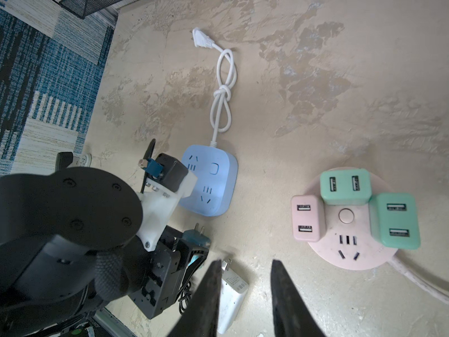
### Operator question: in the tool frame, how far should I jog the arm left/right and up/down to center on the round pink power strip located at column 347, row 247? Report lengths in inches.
4.1 in to the right, 2.8 in down

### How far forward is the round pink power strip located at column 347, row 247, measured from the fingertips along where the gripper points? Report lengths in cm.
roughly 8.1 cm

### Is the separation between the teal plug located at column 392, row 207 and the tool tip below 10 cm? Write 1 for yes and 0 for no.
0

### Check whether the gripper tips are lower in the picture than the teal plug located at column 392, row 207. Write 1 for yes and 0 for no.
1

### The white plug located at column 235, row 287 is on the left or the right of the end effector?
left

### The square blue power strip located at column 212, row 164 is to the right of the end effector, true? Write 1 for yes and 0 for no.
0

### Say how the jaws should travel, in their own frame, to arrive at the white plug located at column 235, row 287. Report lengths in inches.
0.6 in to the left, 6.2 in down, 3.8 in forward

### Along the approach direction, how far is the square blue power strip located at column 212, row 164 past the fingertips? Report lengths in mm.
roughly 200 mm

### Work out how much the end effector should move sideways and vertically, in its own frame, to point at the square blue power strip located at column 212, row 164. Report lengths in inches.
2.1 in to the left, 1.5 in down

